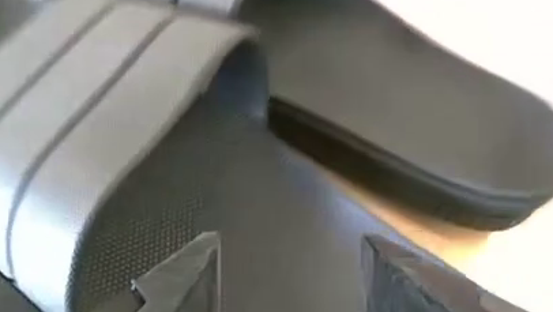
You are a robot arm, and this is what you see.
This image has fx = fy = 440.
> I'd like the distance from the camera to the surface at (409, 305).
81 mm.
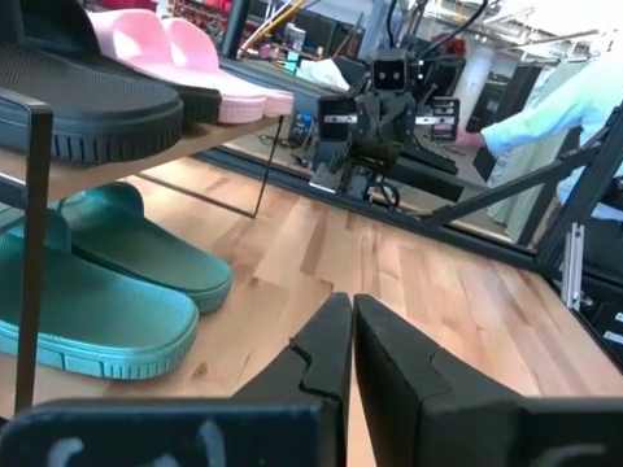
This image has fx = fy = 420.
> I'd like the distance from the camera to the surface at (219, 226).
513 mm.
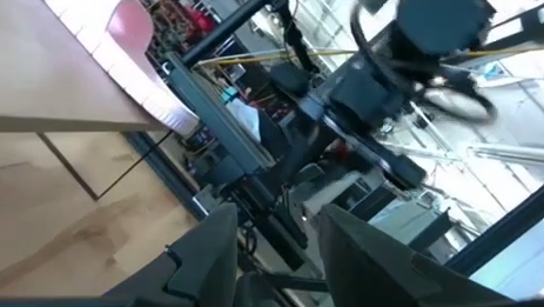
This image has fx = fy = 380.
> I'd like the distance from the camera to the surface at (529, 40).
2300 mm.
